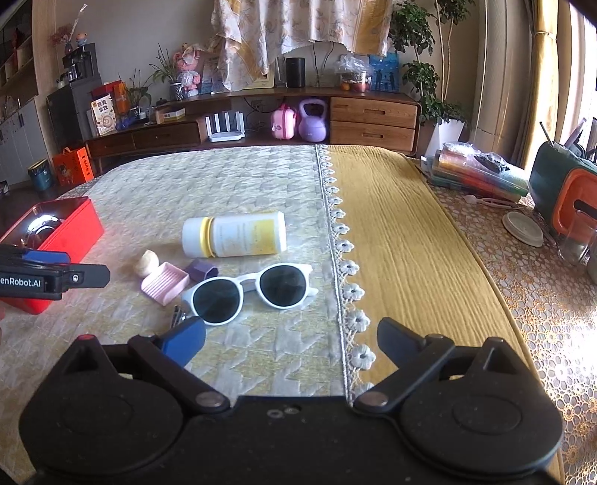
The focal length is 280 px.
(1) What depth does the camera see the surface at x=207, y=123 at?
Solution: Around 5.5 ft
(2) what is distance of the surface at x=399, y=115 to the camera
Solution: Around 4.4 ft
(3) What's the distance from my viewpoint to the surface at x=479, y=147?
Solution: Around 4.4 ft
